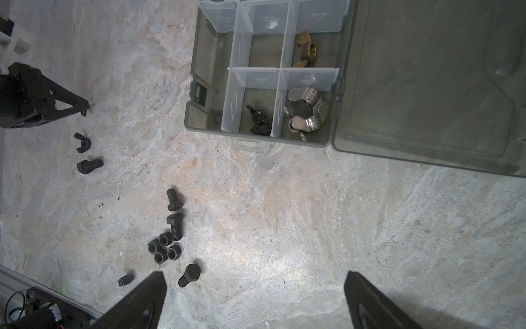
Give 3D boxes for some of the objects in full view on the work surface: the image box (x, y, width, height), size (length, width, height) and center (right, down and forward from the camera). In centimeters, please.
black hex bolt: [178, 264, 23, 24], [4.3, 2.4, 2.4], [-12.3, 17.9, 29.8] cm
black hex bolt: [167, 214, 16, 27], [4.1, 1.7, 2.5], [-14.7, 10.0, 30.6] cm
black hex bolt: [167, 189, 16, 22], [3.6, 2.0, 2.2], [-15.3, 5.8, 31.1] cm

